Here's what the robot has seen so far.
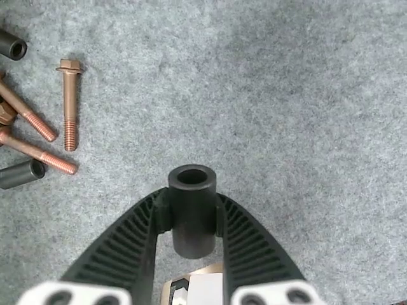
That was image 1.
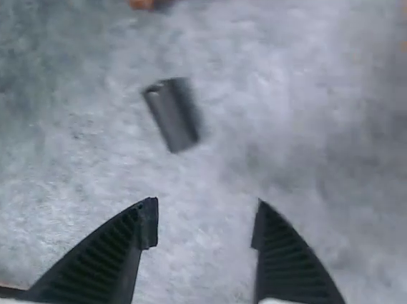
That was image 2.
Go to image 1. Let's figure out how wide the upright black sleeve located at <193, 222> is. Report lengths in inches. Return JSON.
{"answer_in": 0.7}
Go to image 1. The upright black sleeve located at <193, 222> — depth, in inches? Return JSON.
{"answer_in": 4.7}
